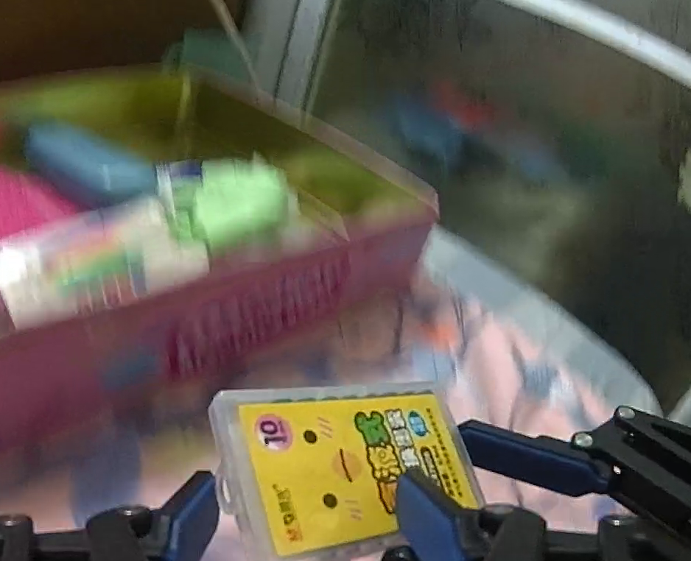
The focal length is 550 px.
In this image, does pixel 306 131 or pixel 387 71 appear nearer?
pixel 306 131

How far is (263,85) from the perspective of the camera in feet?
2.265

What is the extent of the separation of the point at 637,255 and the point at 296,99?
45.7 cm

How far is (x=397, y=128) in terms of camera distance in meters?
0.646

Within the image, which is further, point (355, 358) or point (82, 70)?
point (82, 70)

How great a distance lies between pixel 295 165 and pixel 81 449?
298 mm

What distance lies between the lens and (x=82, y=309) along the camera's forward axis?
18.3 centimetres

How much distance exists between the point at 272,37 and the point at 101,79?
284 millimetres

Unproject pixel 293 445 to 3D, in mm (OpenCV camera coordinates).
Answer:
(-14, 46, 147)

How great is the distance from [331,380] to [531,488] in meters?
0.124

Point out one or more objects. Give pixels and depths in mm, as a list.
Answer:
- yellow label (341, 475): 146 mm
- pink tin (185, 322): 227 mm

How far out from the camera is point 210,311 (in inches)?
9.25

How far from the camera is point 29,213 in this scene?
1.070 ft

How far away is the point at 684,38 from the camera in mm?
417

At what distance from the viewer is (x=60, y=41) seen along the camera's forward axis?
437 mm

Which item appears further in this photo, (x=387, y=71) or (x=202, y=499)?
(x=387, y=71)

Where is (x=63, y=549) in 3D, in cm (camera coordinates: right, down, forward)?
(-5.1, 4.7, 8.0)

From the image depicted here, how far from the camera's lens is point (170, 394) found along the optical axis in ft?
0.795
